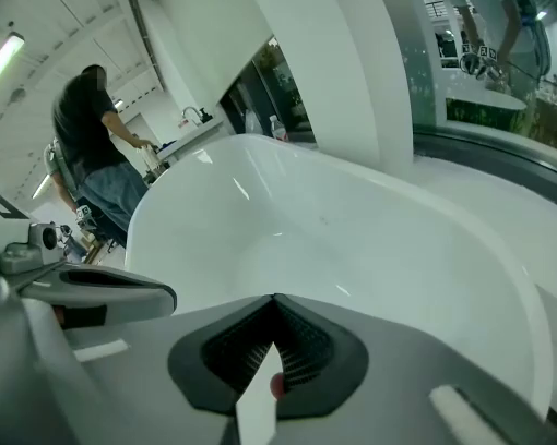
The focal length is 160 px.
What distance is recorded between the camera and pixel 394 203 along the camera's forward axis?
9.97 inches

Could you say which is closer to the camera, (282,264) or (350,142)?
(350,142)

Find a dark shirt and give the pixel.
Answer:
[92,146]

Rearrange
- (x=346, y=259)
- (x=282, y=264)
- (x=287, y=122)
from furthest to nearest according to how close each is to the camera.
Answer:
(x=287, y=122) > (x=282, y=264) > (x=346, y=259)

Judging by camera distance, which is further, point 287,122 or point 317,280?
point 287,122

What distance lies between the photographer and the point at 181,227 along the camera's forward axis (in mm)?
761

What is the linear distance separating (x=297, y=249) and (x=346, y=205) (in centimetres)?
41.2

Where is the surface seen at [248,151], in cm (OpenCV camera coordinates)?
(-14.8, -35.2, 76.2)

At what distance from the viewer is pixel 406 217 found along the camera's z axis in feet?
0.795

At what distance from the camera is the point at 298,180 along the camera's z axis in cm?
54.3

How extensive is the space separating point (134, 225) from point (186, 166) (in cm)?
42.5

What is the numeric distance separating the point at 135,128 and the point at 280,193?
621.0cm

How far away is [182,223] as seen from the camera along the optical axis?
2.527 ft

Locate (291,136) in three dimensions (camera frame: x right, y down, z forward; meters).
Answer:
(0.092, -0.614, 1.095)

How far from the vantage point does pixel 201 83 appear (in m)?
1.348

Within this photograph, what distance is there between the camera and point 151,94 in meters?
3.408

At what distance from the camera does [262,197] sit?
2.805 feet

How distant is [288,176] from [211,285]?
1.981ft
